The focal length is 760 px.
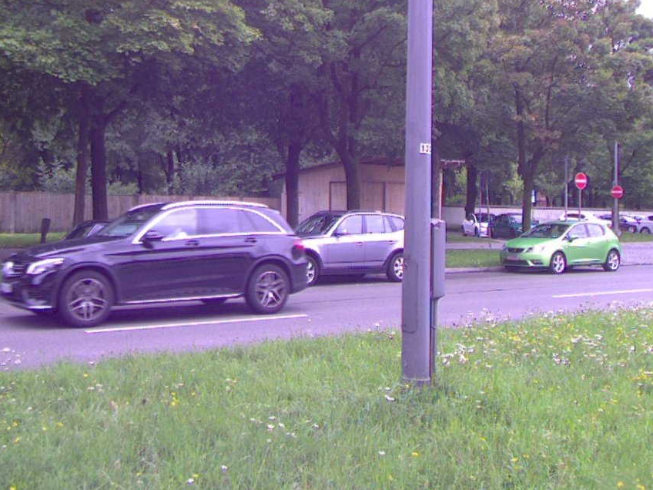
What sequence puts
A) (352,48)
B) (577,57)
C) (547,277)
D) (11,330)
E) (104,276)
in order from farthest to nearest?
(577,57)
(352,48)
(547,277)
(104,276)
(11,330)

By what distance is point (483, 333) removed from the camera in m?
7.53

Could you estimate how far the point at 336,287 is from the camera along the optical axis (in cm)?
1484

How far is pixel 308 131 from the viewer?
2910 centimetres

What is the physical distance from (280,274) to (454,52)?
11.0 metres

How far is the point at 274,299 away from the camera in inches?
491

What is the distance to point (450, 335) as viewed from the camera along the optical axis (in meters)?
7.31

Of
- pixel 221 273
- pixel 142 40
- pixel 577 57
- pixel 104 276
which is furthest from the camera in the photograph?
pixel 577 57

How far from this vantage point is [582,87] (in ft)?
82.0

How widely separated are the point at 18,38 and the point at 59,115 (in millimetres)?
12995

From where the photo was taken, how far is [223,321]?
9.77 m

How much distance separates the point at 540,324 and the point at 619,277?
11115 mm

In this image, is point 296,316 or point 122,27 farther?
point 122,27

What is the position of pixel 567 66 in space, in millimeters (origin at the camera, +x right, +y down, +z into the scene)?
(7459, -5409, 24650)

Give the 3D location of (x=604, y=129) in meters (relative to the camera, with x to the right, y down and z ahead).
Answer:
(8.64, -3.55, 24.99)

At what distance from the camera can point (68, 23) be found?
14.3 metres

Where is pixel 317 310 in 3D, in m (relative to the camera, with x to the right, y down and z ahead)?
(-0.16, 0.91, 11.14)

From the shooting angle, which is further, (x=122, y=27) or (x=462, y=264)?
(x=462, y=264)

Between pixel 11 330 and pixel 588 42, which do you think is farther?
pixel 588 42

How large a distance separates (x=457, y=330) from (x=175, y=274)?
4282 millimetres

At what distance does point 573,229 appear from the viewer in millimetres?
22171

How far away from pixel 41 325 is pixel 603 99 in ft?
65.8

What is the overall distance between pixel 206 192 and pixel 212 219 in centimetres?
2839
